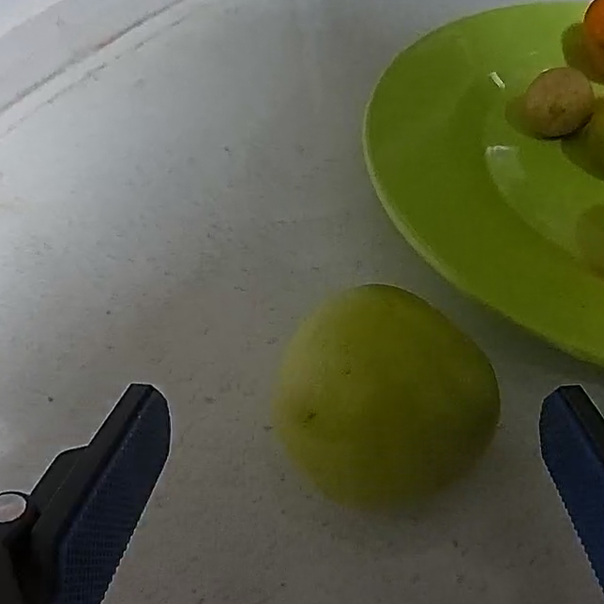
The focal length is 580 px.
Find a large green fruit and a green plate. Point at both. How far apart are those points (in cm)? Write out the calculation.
Large green fruit: pixel (389, 400), depth: about 10.5 cm
Green plate: pixel (499, 206), depth: about 18.3 cm
Gap in the image plane: about 5.7 cm
Depth gap = 18.3 - 10.5 = 7.8 cm
Straight-line distance = sqrt(gap in the image plane^2 + depth gap^2) = sqrt(5.7^2 + 7.8^2) = 9.7 cm
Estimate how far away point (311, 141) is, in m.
0.234
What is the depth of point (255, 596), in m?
0.114
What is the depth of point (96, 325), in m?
0.176
